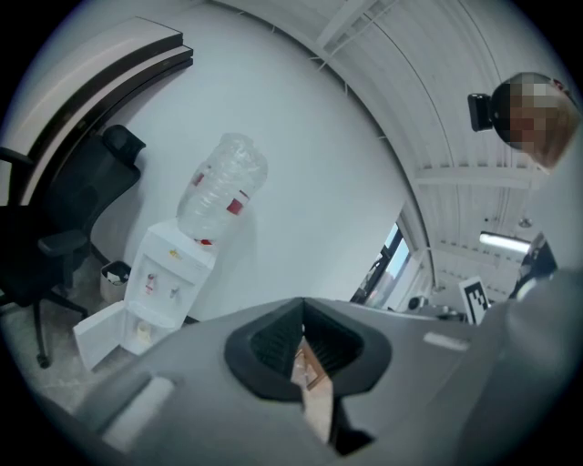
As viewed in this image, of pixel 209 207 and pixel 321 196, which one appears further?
pixel 321 196

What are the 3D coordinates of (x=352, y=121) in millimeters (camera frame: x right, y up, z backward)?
(584, 1151, -1144)

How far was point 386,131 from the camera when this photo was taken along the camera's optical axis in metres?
1.177

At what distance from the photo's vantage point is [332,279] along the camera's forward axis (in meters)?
1.334

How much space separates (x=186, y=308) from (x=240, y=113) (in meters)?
1.247

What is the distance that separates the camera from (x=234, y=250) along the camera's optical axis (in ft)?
3.008

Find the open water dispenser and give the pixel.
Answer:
(168,269)

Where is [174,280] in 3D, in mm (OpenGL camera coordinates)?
(-489, -198, -431)

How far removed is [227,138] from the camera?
0.470 meters

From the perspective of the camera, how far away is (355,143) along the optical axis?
1.200 m

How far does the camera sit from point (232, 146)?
0.467m

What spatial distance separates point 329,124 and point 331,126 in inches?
1.21

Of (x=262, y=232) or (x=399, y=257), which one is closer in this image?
(x=262, y=232)

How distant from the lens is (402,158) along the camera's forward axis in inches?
52.38

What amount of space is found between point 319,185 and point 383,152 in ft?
3.549

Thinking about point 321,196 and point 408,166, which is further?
point 408,166

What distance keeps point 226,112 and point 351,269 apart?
6.016 feet

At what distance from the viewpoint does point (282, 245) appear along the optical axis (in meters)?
1.061
